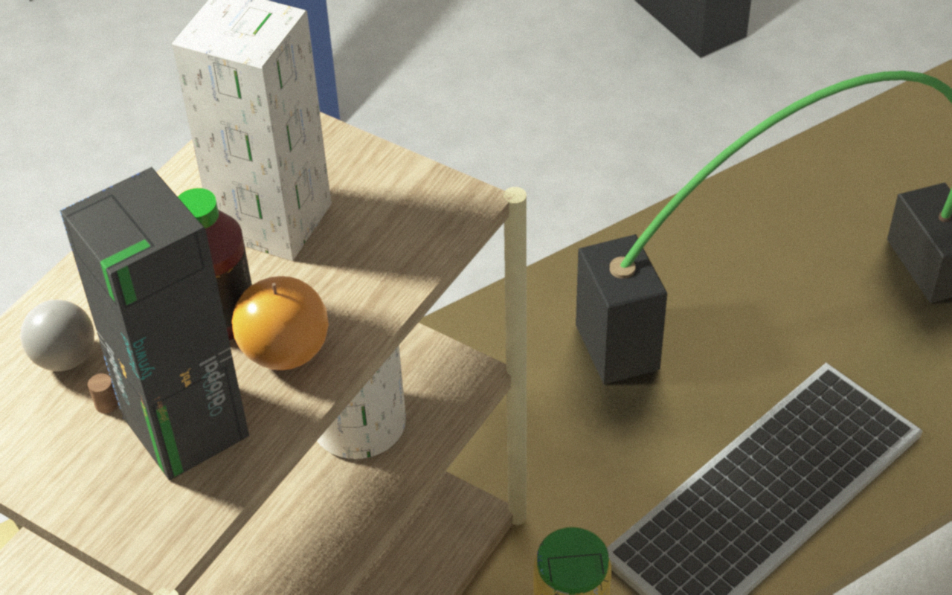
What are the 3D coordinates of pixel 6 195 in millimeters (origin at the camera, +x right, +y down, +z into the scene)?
(-901, -196, 3104)

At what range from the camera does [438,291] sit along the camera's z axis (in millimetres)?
1269

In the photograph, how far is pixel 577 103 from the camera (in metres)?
3.240

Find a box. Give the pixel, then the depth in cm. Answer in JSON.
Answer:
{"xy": [158, 319], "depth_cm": 103.2}

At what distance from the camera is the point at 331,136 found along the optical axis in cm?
137.8

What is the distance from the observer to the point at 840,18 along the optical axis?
339.8cm

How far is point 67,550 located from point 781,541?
0.780 meters

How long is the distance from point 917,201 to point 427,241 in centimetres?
78.4

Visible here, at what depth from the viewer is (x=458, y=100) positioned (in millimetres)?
3256

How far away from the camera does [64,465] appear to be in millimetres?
1154

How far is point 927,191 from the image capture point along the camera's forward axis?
186.4 cm

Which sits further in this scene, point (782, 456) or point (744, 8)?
point (744, 8)

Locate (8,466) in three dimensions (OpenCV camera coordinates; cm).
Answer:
(-33.3, 12.1, 115.5)

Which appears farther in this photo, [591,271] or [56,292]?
[591,271]

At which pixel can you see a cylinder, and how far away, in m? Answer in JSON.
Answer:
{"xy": [103, 393], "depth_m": 1.168}

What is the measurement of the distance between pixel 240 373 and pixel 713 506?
2.090 ft

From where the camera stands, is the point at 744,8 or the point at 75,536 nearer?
the point at 75,536

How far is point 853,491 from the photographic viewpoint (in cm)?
167.0

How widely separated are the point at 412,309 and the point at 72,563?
1.250 feet
